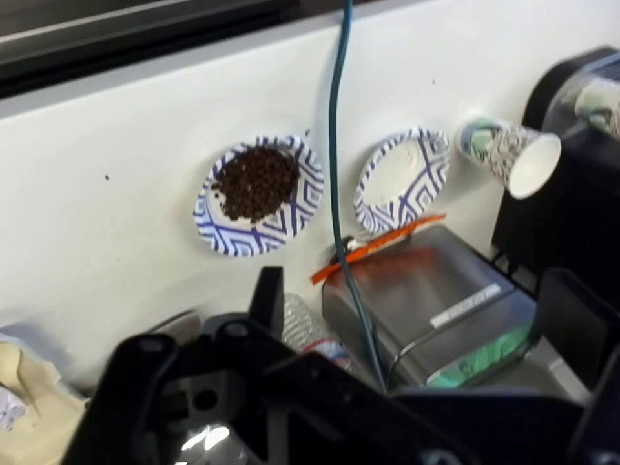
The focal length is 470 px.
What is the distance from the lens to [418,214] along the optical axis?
67.5 centimetres

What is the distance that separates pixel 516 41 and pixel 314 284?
41.6 centimetres

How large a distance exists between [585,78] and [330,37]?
43.5cm

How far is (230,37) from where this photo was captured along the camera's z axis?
0.461 m

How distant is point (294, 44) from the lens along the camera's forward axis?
0.453 meters

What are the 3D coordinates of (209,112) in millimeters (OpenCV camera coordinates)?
(-94, -113, 449)

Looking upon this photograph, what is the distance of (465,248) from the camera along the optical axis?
70.0cm

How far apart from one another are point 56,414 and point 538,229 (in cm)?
74.5

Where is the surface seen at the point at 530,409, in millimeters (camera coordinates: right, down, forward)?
(42, 34, 90)

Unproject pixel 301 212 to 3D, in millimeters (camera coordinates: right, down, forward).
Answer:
(-9, -23, 545)

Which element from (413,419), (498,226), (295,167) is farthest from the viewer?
(498,226)

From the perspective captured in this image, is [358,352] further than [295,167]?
Yes

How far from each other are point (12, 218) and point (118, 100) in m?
0.137

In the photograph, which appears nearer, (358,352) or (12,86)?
(12,86)

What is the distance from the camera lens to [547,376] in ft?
2.198

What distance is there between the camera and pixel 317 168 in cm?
52.6

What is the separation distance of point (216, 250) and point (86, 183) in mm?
137

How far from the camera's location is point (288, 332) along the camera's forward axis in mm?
617

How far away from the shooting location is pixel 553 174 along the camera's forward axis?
2.359ft

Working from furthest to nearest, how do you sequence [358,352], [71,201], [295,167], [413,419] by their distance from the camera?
[358,352], [295,167], [71,201], [413,419]

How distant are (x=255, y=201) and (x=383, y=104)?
189mm

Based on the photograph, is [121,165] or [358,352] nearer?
[121,165]

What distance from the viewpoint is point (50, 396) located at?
1.786 feet
